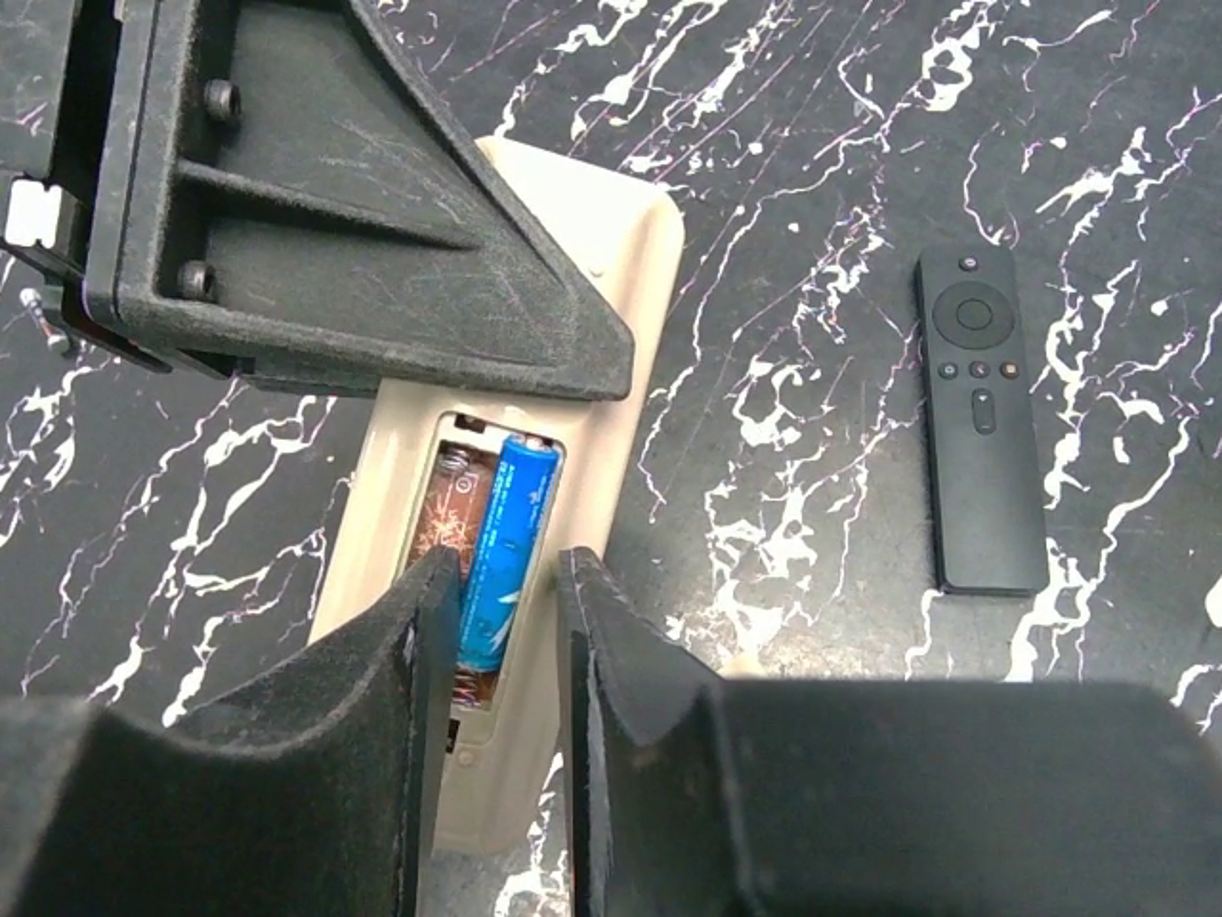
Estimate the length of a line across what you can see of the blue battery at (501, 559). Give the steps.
True size ≈ 4.1 cm
Edge pixels: (472, 671), (532, 446)
Size in pixels = √((532 − 472)² + (671 − 446)²) = 233 px
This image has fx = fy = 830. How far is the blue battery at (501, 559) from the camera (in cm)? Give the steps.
Depth = focal length × true size / size in pixels = 830 × 4.1 / 233 = 14.6 cm
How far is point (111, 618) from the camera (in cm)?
38.6
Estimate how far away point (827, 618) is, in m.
0.332
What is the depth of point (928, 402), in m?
0.344
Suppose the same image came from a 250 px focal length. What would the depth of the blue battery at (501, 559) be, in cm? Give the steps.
Depth = focal length × true size / size in pixels = 250 × 4.1 / 233 = 4.4 cm
